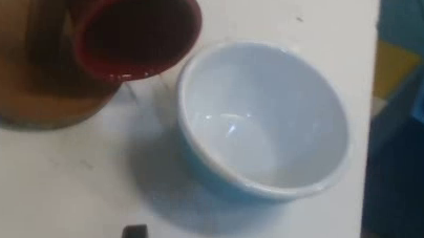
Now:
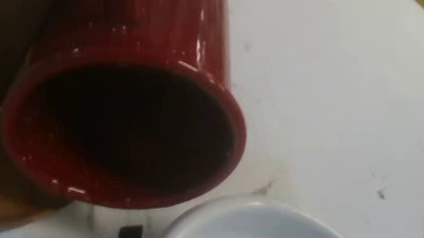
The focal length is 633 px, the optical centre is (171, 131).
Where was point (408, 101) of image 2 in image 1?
out of view
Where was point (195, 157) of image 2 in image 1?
[178, 33]
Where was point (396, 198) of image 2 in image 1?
[312, 18]
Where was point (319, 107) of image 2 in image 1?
out of view
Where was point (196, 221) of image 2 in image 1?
[193, 66]
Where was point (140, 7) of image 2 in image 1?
out of view
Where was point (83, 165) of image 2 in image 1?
[119, 62]
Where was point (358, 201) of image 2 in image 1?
[288, 29]
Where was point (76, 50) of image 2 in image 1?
out of view
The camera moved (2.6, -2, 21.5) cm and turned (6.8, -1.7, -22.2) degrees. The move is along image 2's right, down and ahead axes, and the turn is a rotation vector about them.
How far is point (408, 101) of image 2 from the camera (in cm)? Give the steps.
Match in image 1: out of view, so can't triangulate
Estimated depth: about 51.2 cm
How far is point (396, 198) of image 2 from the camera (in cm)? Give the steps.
Match in image 1: (312, 18)
Lens distortion: small
Corrected for the turn = (312, 18) rotated by (-6.8, 1.7, 22.2) degrees = (348, 157)
Parallax in x = 348 - 396 = -48 px
Pixels from centre = 348 - 171 = 177 px
Depth = (focal length * move right - pixels from centre * move ahead) / parallax = (633 * 2.6 - 177 * 21.5) / (-48) = (1645.8 - 3805.5) / (-48) = -2159.7 / (-48) = 45.0 cm
